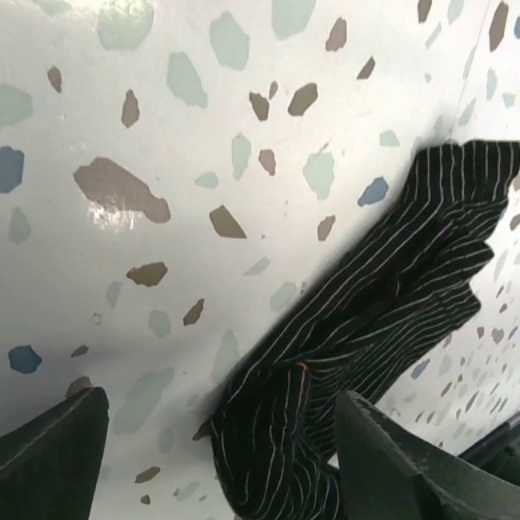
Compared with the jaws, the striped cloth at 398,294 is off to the right.
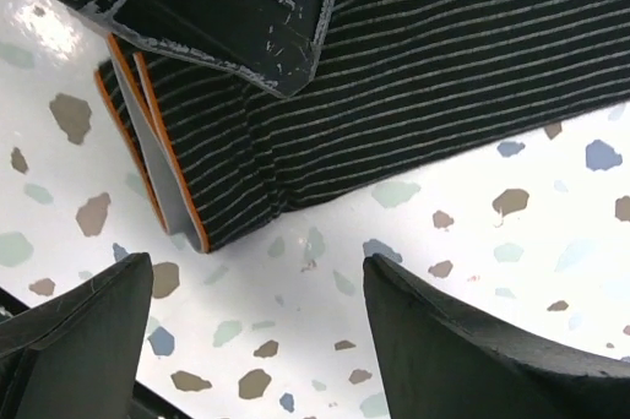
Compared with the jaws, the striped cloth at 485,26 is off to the right.
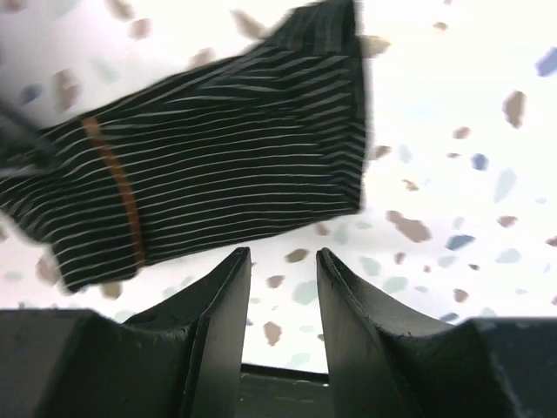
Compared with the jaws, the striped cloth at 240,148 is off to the left.
